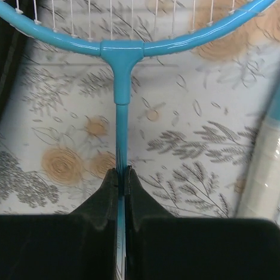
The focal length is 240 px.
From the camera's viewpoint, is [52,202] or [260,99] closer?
[260,99]

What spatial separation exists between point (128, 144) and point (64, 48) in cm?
10.3

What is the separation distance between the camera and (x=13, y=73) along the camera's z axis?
0.164m

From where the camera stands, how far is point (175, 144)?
0.197m

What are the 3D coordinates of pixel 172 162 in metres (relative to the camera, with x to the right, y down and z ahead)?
(0.027, 0.020, 0.204)

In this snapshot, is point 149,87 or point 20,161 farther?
point 20,161

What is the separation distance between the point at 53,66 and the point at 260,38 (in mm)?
148

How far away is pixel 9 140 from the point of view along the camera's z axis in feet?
0.684

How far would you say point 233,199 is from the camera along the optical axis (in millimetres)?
215

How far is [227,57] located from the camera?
16.7 cm

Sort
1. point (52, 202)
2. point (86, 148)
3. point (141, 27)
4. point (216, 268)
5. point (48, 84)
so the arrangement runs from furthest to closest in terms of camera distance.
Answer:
point (52, 202), point (86, 148), point (48, 84), point (141, 27), point (216, 268)

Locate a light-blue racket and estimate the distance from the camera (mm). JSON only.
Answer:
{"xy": [122, 48], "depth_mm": 111}

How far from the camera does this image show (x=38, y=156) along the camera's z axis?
0.699 ft

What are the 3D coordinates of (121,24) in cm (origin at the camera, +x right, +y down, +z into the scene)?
(-1.3, -8.0, 16.3)

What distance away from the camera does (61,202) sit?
0.768 ft

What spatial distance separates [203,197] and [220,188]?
0.059 feet

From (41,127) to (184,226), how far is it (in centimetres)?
19.2

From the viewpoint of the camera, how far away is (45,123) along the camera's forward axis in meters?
0.199
